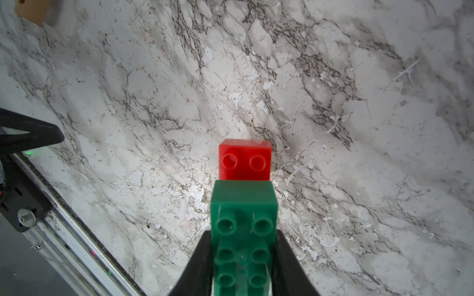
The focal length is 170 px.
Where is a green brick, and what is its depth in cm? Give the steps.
Pixel: (244, 205)
Opposite edges: (211, 238), (275, 238)
Size in the image = 275 - 211 = 64 px
Actual size ≈ 2.8 cm
Distance = focal length · actual size / size in the image = 170 · 2.8 / 64 = 7.4 cm
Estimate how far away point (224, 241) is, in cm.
7.3
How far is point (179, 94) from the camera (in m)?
0.216
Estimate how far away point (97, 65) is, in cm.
22.1
